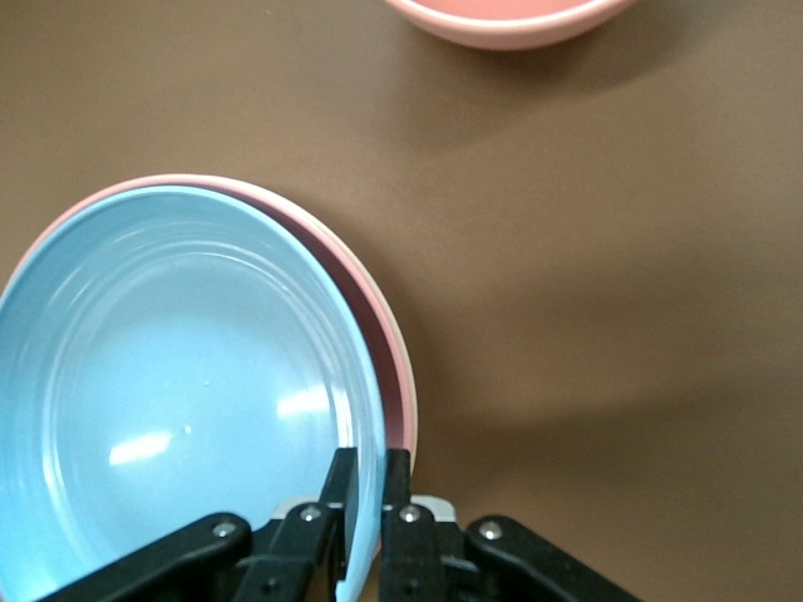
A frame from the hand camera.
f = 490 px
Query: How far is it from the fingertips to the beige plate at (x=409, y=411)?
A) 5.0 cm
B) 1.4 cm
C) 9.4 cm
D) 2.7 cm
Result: D
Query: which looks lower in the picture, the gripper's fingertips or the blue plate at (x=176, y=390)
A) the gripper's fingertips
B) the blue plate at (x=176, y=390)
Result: A
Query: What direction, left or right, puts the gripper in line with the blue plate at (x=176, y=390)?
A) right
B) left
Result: B
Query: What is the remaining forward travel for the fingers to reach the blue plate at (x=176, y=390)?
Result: 1.1 cm.
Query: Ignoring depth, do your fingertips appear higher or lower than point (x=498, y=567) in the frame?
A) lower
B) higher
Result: B
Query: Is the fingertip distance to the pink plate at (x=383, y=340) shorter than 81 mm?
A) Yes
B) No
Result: A
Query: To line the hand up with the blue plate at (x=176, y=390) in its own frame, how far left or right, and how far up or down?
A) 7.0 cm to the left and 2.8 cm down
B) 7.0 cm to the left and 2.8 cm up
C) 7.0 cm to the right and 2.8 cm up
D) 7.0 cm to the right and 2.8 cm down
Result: B
